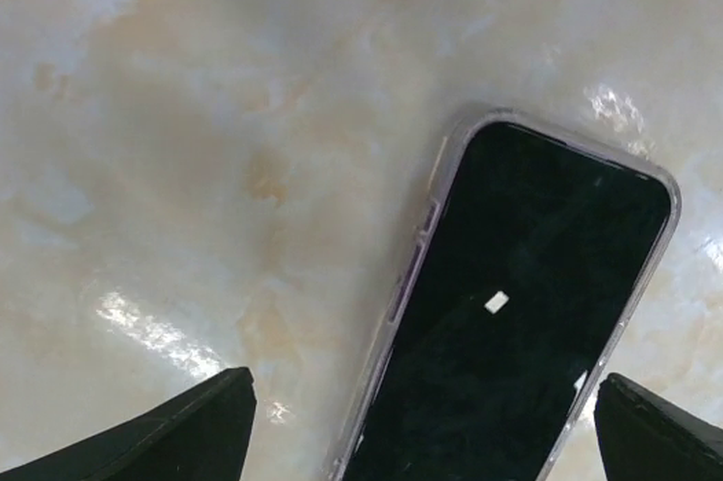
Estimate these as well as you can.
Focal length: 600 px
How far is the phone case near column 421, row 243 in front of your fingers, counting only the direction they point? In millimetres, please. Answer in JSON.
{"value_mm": 49}

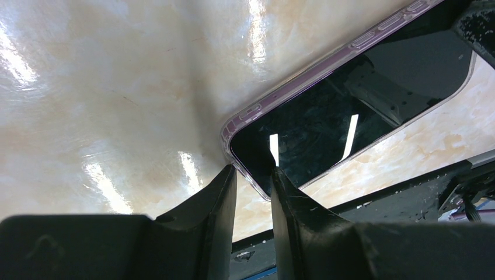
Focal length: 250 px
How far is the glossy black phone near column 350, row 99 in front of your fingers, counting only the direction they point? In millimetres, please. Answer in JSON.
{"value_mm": 24}

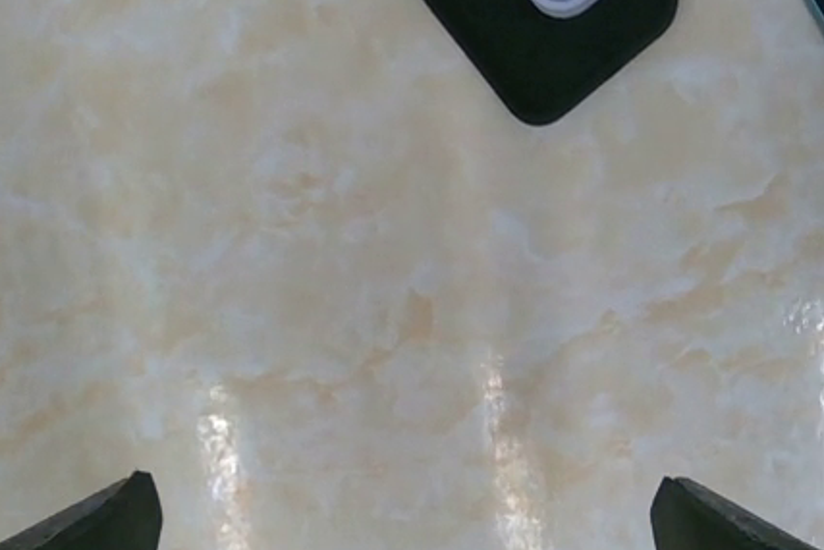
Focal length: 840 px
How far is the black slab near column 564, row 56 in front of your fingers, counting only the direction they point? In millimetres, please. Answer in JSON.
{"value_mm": 222}

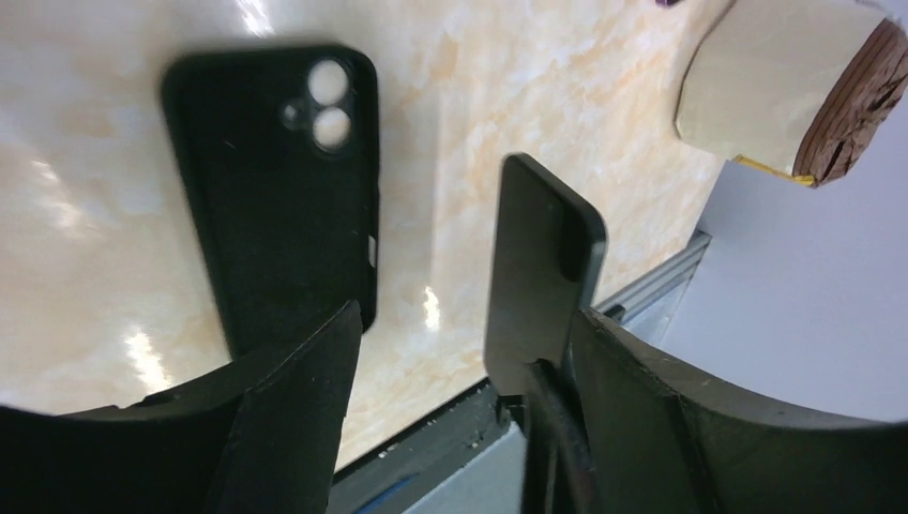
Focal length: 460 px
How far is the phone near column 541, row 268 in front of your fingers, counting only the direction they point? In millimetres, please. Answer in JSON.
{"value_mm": 39}

